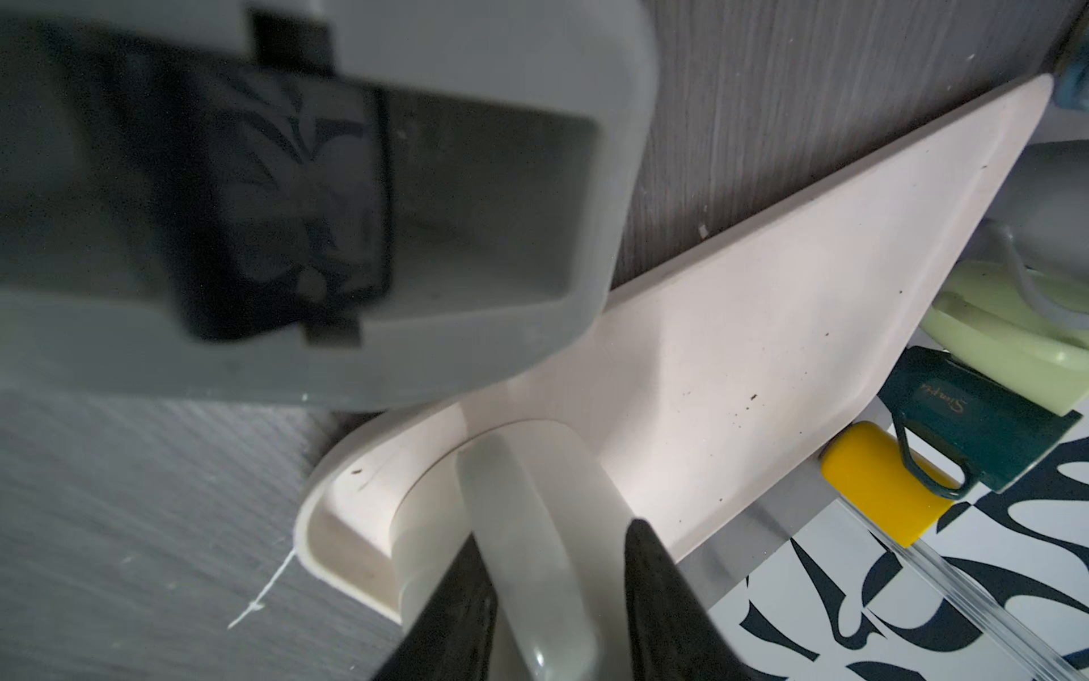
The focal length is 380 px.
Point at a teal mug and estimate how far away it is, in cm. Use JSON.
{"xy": [992, 431], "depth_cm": 31.4}
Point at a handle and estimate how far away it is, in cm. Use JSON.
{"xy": [913, 466], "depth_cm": 36.9}
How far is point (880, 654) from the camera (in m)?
0.606
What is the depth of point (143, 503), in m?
0.088
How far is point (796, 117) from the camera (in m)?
0.128
